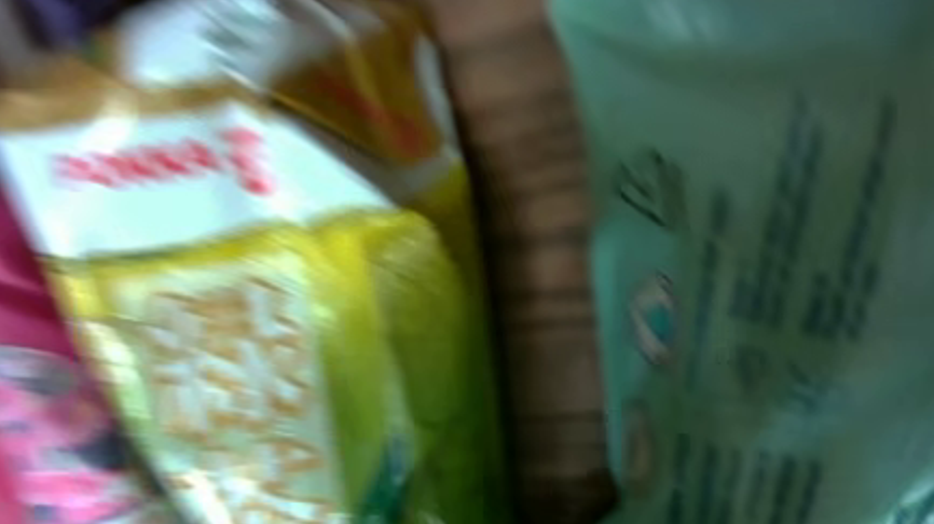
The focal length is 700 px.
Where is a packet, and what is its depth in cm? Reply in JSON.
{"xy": [227, 154], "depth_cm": 8.8}
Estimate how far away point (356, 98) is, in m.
0.093
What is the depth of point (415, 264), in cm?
9.7
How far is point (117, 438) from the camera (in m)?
0.113
